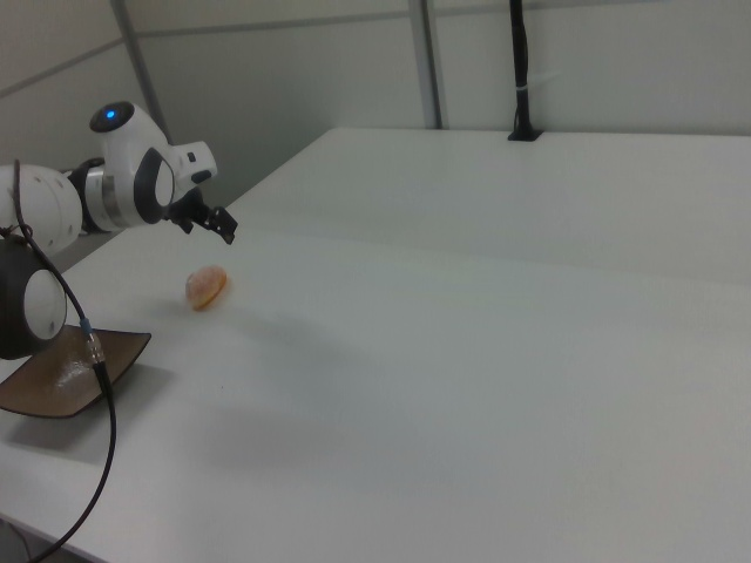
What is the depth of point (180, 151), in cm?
116.8
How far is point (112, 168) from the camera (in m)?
1.023
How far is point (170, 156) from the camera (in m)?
1.122
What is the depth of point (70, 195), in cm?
82.4
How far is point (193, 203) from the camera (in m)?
1.208
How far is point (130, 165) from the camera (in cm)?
102.4
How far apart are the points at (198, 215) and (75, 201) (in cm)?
41.1
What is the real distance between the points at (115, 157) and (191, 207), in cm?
20.3
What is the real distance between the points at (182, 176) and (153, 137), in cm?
9.2
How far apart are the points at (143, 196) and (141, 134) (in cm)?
9.6
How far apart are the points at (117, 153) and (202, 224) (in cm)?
25.8
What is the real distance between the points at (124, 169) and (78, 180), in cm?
7.7
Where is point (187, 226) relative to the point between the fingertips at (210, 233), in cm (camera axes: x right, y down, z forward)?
-4.4, -1.3, 0.1
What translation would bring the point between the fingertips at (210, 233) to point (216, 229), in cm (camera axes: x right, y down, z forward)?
2.6, -0.4, -6.9
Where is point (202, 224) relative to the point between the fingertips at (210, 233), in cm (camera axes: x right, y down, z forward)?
0.5, -1.1, -8.3
